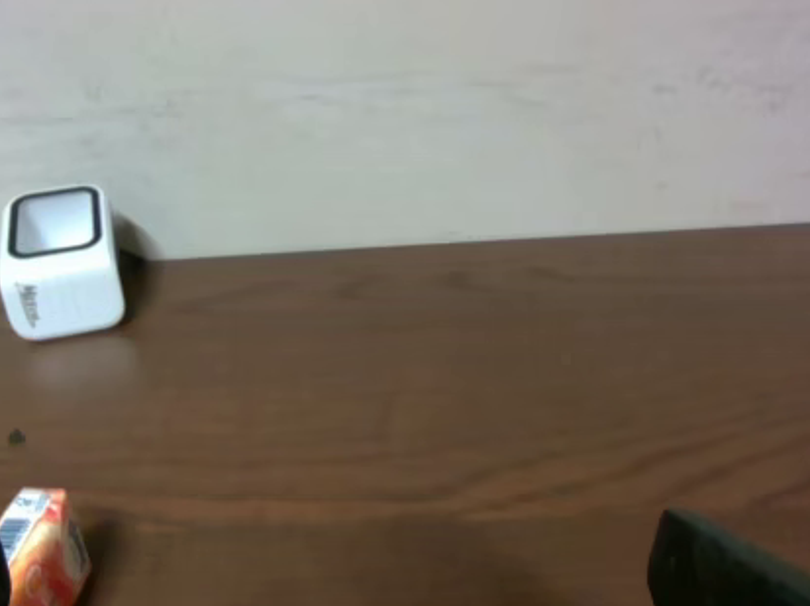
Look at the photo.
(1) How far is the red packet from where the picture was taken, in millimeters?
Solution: From the viewpoint of this photo, the red packet is 256 millimetres away.
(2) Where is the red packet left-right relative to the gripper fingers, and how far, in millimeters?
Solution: The side-to-side move that centers the gripper on the red packet is 114 millimetres left.
